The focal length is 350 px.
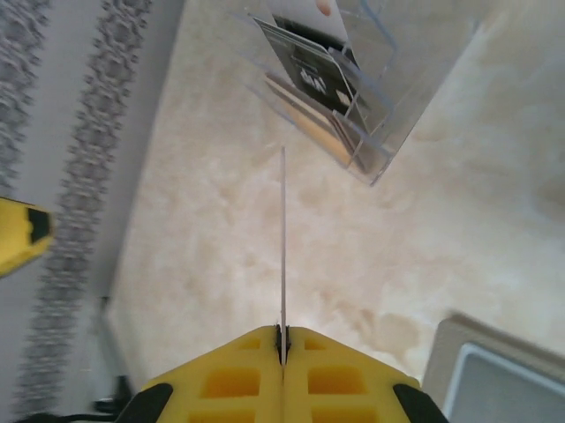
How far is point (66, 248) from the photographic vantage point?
24.31 inches

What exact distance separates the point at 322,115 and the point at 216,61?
29.9 cm

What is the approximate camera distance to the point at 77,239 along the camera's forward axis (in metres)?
0.622

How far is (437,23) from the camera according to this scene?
205 mm

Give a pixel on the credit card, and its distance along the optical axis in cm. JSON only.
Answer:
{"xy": [282, 336], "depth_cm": 7.9}

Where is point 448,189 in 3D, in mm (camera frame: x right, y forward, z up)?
(89, 187, 14)

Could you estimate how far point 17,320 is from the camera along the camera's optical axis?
0.604 m

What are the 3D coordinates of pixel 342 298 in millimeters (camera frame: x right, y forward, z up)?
(40, 230, -55)

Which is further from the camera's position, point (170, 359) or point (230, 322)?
point (170, 359)

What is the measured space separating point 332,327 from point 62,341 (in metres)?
0.647

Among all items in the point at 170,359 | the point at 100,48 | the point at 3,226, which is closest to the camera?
the point at 3,226

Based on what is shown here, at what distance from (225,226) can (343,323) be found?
6.83 inches

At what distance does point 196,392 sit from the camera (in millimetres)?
61

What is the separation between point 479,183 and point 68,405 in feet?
2.804

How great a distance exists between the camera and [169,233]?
46.5cm

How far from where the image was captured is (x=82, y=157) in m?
0.592

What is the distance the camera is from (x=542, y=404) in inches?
5.38

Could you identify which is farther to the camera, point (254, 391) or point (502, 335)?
point (502, 335)
